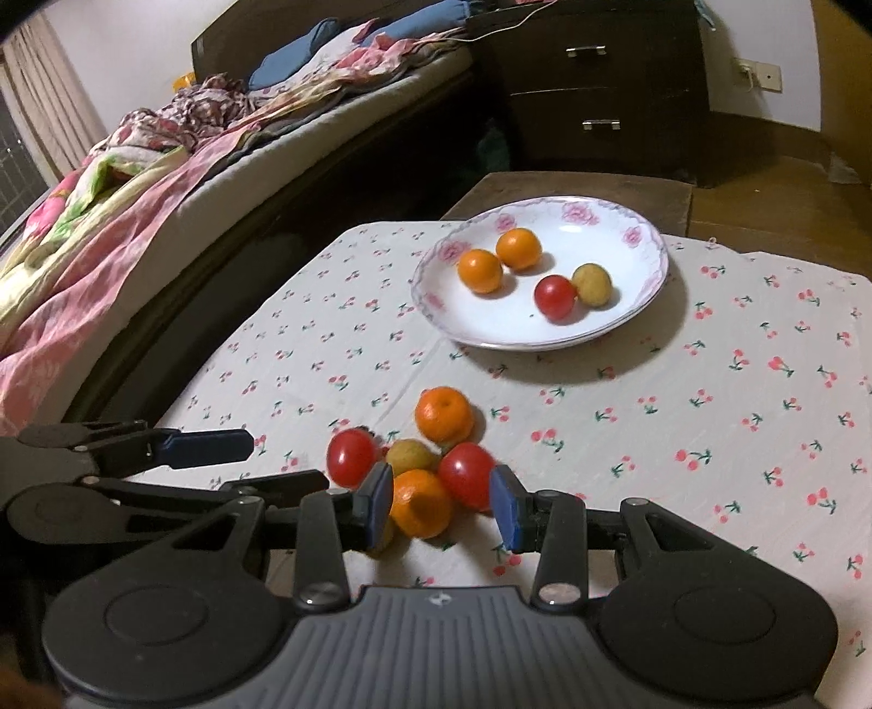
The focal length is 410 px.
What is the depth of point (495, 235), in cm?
33.8
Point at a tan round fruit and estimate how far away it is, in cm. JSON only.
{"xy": [592, 279], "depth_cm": 24.5}
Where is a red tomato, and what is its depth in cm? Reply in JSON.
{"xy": [464, 471], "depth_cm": 19.2}
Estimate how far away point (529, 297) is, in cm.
28.7
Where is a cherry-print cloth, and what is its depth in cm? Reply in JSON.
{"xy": [725, 407], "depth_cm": 18.5}
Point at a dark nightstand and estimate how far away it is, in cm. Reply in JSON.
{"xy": [598, 84], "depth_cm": 71.7}
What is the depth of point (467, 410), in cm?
22.6
